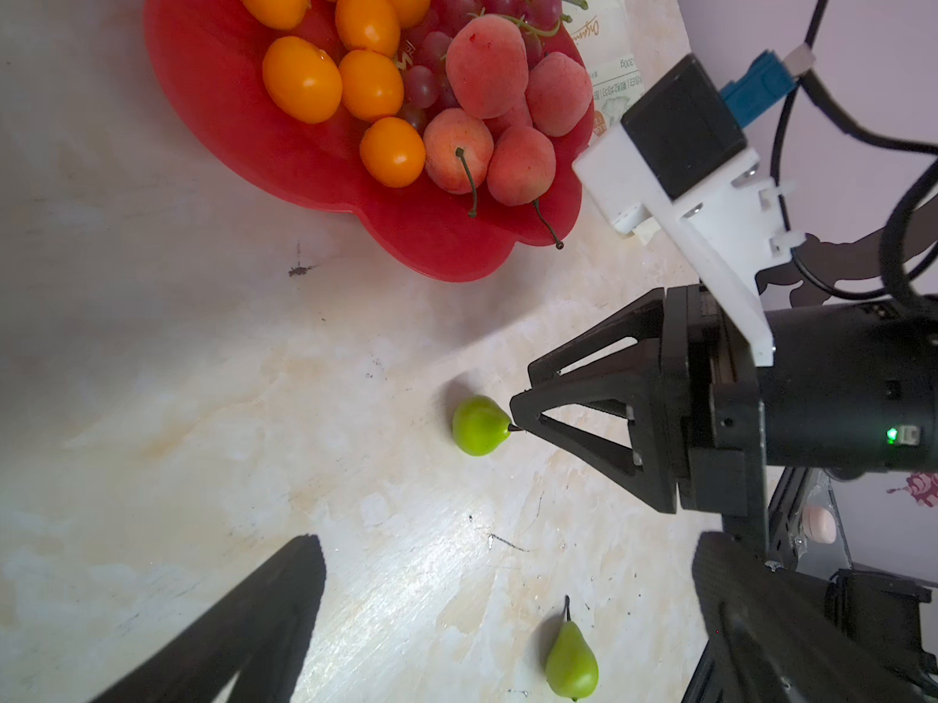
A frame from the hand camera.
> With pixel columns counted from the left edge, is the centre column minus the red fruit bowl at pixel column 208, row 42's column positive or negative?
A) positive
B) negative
A
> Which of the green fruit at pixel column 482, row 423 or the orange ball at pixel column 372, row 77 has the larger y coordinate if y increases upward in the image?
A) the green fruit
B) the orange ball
B
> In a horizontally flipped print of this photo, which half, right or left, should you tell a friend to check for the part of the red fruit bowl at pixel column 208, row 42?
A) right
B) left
A
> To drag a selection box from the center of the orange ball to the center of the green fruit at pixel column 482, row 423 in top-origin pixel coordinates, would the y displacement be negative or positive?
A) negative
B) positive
B
